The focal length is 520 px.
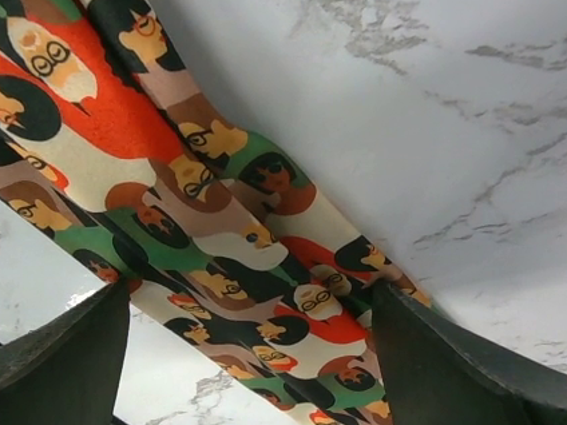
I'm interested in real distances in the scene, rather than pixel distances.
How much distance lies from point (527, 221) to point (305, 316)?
0.197 ft

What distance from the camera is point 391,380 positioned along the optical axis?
131 millimetres

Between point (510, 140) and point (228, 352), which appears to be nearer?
point (510, 140)

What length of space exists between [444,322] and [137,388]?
135 mm

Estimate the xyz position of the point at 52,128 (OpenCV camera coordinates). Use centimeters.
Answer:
(-4.5, -1.6, 10.0)

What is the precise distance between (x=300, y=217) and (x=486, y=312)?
71mm

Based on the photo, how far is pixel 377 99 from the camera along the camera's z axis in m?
0.109

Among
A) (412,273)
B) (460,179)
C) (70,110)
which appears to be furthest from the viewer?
(412,273)

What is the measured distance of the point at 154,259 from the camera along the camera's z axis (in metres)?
0.125

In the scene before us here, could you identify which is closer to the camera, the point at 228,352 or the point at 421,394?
the point at 421,394

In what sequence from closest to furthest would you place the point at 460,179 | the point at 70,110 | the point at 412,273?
the point at 70,110, the point at 460,179, the point at 412,273

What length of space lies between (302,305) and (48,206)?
0.219 feet

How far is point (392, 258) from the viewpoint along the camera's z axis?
0.468 ft

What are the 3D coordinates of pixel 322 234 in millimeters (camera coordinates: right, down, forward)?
(9, 5, 128)

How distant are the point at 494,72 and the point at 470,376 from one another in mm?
58

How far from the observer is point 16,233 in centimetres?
14.1

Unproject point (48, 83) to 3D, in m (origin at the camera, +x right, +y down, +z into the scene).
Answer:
(-0.043, -0.024, 0.093)

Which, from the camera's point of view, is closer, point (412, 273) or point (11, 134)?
point (11, 134)

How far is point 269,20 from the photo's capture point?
0.098 m

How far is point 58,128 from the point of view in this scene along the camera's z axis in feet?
0.327

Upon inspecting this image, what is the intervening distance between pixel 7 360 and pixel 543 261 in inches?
5.08

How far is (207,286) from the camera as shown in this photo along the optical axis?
13.1 cm

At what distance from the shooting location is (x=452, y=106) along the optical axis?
0.359 ft
